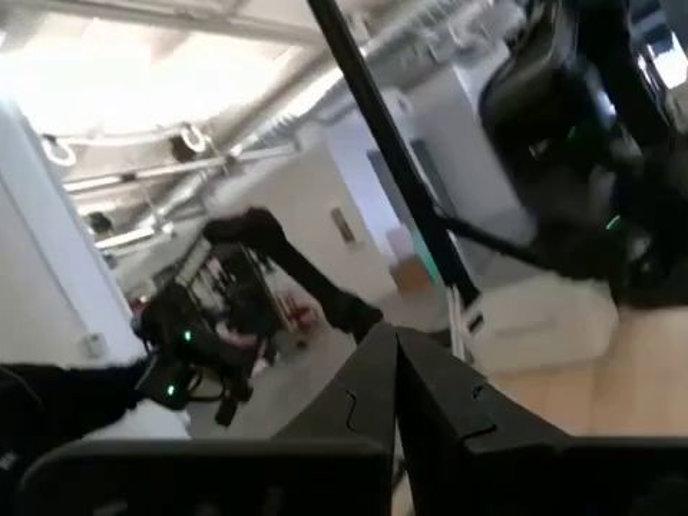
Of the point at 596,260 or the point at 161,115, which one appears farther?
the point at 161,115

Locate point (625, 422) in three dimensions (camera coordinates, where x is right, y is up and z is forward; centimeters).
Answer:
(26.9, -15.7, 43.4)

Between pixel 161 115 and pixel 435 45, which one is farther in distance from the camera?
pixel 435 45

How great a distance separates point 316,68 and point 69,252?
3.24 metres

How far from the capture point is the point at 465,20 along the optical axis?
487.4 centimetres

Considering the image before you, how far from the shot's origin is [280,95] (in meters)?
5.06

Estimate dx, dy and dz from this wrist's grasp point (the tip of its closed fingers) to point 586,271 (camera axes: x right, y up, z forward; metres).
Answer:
(0.171, 0.009, 0.237)

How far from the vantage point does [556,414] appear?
498mm

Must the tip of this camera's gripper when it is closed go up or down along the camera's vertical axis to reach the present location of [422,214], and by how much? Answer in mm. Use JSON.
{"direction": "up", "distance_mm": 94}

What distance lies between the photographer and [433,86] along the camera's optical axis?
17.110 feet

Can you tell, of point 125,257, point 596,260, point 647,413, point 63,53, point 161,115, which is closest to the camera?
point 596,260

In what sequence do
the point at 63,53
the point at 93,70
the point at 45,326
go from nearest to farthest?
the point at 45,326, the point at 63,53, the point at 93,70

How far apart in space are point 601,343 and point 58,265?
273.5 cm

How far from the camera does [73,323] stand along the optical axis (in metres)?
2.51

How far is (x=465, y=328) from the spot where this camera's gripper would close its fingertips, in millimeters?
627

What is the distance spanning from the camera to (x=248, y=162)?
5.77m

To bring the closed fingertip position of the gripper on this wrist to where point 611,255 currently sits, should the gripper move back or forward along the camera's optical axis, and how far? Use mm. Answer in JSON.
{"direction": "forward", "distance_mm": 231}

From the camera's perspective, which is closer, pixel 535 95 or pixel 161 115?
pixel 535 95

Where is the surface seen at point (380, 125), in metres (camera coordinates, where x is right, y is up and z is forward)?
(0.062, 0.222, 0.779)

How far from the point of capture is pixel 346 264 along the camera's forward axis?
564.1 centimetres

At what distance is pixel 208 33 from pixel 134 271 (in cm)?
322.0

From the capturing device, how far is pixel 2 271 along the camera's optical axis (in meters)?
2.38

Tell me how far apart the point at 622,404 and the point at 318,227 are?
527.5cm

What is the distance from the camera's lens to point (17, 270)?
7.938 ft

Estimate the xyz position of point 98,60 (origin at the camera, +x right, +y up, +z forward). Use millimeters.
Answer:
(-1785, 1432, 3390)

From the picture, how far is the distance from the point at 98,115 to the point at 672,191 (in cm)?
451.4

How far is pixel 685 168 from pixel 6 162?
303.8 centimetres
